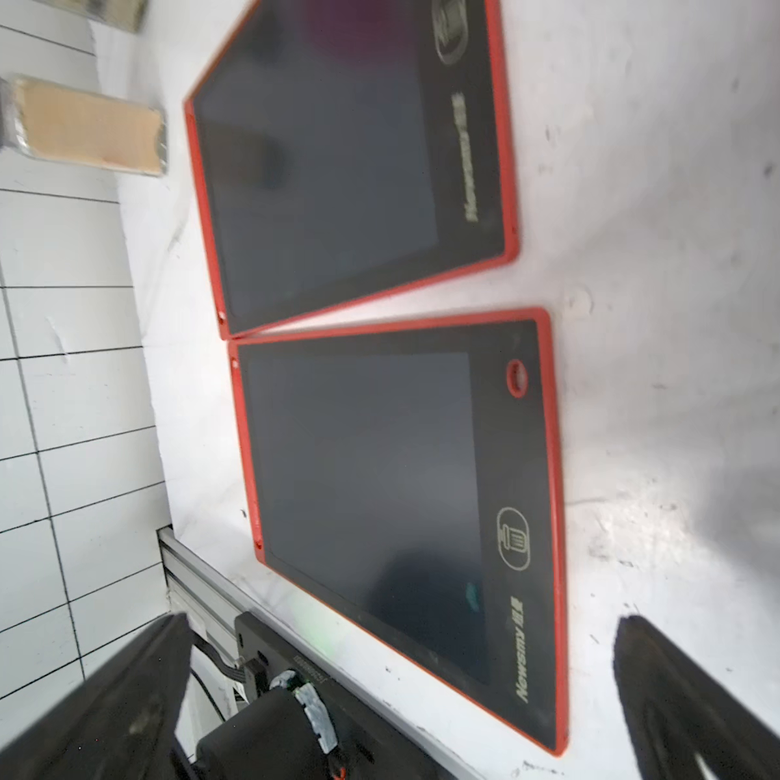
Operator: Please estimate how far the red tablet @ <399, 424> lies ahead of the gripper tips along its pointing axis. Answer in metres. Round it.
Robot: around 0.10m
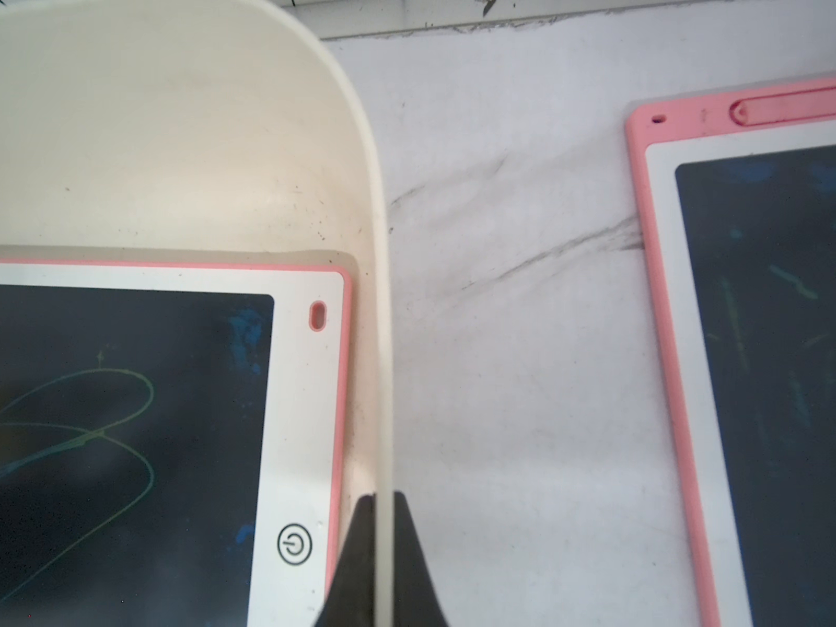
Operator: Please estimate how far the top pink-framed writing tablet @ <766, 171> lies ahead of the gripper tips along its pointing axis. Answer in metres. Round it.
Robot: around 0.06m
